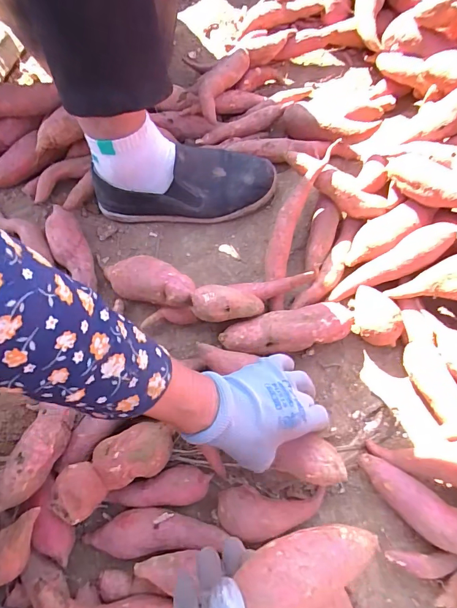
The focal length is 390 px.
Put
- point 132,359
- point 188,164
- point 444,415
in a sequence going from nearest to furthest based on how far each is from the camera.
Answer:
1. point 132,359
2. point 444,415
3. point 188,164

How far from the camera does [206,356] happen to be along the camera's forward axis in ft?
1.325

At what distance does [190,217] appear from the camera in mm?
526

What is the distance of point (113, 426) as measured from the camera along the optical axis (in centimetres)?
40.0

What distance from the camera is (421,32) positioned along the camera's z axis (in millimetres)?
530

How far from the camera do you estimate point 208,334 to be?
1.551 ft

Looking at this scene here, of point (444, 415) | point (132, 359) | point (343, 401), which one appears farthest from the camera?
point (343, 401)

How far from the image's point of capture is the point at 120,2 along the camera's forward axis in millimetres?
394

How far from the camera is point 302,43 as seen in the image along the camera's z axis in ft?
2.126

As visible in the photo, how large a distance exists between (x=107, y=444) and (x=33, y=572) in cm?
12.4

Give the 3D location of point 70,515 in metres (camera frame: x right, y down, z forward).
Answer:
(-0.142, 0.190, 0.351)

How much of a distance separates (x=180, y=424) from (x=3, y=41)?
28.16 inches

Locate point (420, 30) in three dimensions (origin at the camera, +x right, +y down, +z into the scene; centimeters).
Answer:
(26.2, -37.3, 53.3)

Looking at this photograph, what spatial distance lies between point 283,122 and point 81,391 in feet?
1.664

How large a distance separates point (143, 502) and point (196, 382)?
162mm

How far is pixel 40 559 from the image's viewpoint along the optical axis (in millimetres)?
360

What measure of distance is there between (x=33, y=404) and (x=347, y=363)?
35.8cm

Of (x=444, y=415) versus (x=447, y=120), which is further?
(x=447, y=120)

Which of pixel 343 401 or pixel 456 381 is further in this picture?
pixel 343 401

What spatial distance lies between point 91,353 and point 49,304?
0.039m

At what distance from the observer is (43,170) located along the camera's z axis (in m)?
0.556

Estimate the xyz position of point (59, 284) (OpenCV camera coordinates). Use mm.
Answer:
(-93, -11, 216)
